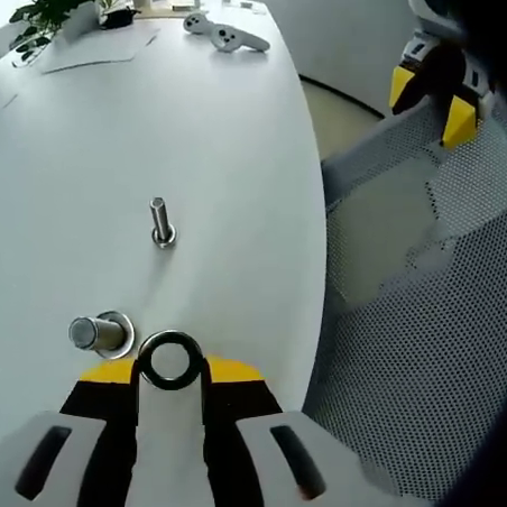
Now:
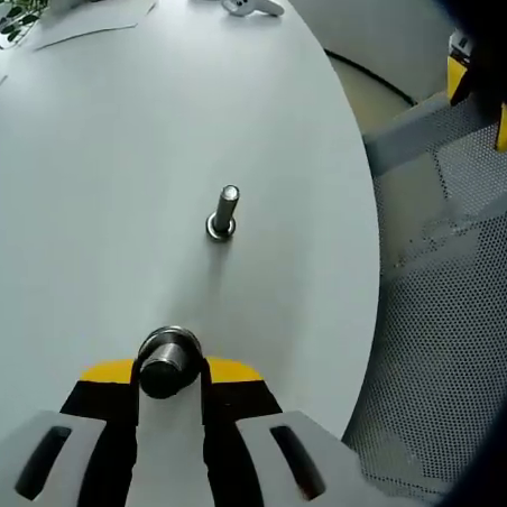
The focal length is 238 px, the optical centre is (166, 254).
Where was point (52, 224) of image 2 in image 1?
[38, 226]
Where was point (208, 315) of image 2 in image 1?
[148, 309]
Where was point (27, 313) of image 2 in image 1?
[7, 295]
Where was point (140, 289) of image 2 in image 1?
[97, 283]
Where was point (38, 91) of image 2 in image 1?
[44, 112]
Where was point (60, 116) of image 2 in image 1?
[57, 137]
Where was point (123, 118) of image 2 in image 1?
[107, 145]
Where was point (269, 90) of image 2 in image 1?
[237, 123]
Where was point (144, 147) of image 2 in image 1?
[118, 170]
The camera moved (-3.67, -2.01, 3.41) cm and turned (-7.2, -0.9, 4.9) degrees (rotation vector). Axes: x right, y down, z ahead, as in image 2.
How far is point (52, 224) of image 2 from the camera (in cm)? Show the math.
Match in image 1: (38, 226)
Lens distortion: too large to triangulate
Estimated depth ≈ 18.7 cm
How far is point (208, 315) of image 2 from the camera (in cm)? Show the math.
Match in image 1: (148, 309)
Lens distortion: small
Without the rotation = (148, 309) rotated by (7.2, 0.9, -4.9) degrees = (155, 279)
Disparity in x = 155 − 208 = -53 px
Pixels from centre = 155 − 166 = -11 px
Depth = (focal length × move right − pixels from centre × move ahead) / disparity = (238 × (-3.67) − (-11) × 3.41) / (-53) = (-873.46 − (-37.51)) / (-53) = -835.95 / (-53) = 15.8 cm
